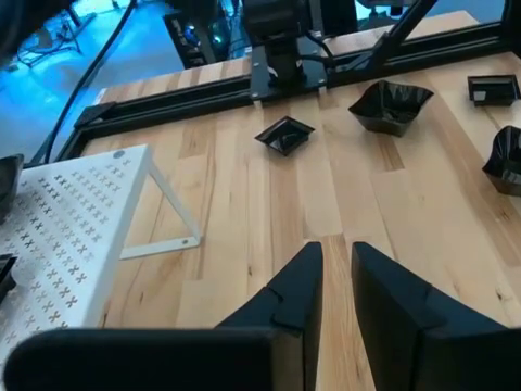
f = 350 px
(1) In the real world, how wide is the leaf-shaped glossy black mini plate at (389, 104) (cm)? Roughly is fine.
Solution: It's about 8 centimetres across.
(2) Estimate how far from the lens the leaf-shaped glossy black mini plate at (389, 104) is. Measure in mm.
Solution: 493 millimetres.
